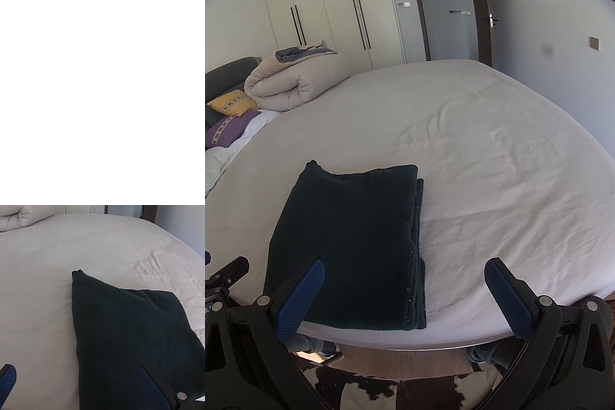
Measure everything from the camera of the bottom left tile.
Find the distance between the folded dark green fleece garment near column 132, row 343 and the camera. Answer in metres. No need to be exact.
Roughly 0.24 m.
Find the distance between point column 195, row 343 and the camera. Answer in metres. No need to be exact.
Roughly 0.25 m.
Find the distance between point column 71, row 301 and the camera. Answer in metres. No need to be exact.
Roughly 0.31 m.
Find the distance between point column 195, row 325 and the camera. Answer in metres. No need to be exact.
Roughly 0.31 m.
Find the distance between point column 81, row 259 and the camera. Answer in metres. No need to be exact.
Roughly 0.46 m.
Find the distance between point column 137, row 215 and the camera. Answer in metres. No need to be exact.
Roughly 3.04 m.
